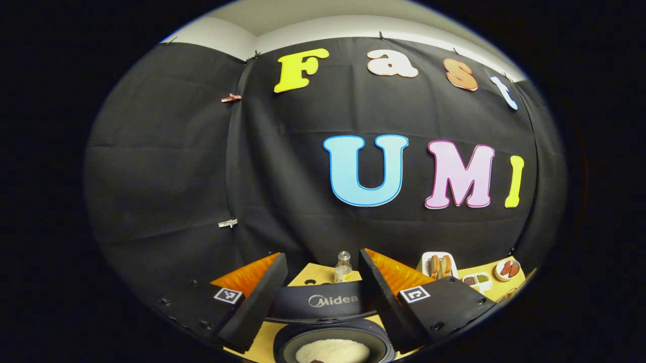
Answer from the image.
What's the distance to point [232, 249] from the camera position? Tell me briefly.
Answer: Point [232, 249] has a depth from the camera of 0.657 meters.
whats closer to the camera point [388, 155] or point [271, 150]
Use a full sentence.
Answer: For point [388, 155] versus point [271, 150], closer to the camera is point [388, 155].
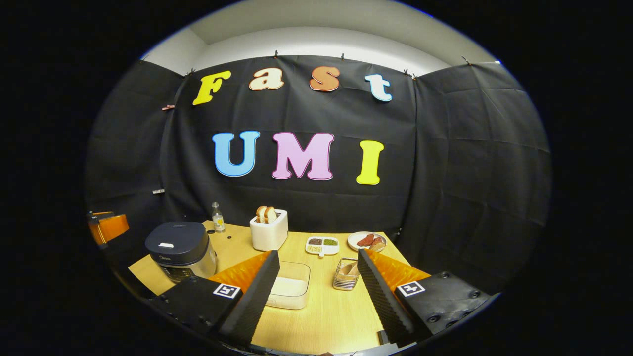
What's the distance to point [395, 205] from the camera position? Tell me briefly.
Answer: Point [395, 205] has a depth from the camera of 1.020 meters.
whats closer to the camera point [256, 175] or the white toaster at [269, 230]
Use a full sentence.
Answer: For point [256, 175] versus the white toaster at [269, 230], closer to the camera is the white toaster at [269, 230].
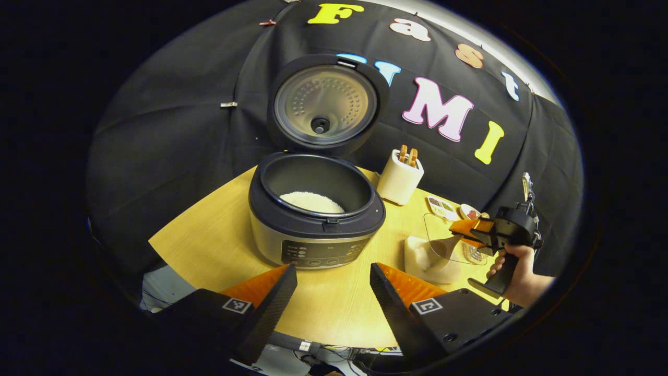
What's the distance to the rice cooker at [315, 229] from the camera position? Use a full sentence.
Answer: The rice cooker at [315, 229] has a depth from the camera of 0.196 meters.
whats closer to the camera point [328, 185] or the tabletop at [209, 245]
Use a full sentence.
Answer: For point [328, 185] versus the tabletop at [209, 245], closer to the camera is the tabletop at [209, 245].
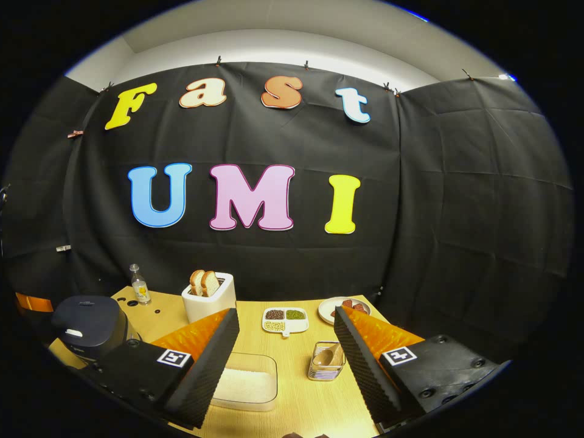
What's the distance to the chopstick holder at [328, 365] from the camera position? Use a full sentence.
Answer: The chopstick holder at [328, 365] has a depth from the camera of 0.306 meters.
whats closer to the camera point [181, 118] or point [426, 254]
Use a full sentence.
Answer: For point [181, 118] versus point [426, 254], closer to the camera is point [181, 118].
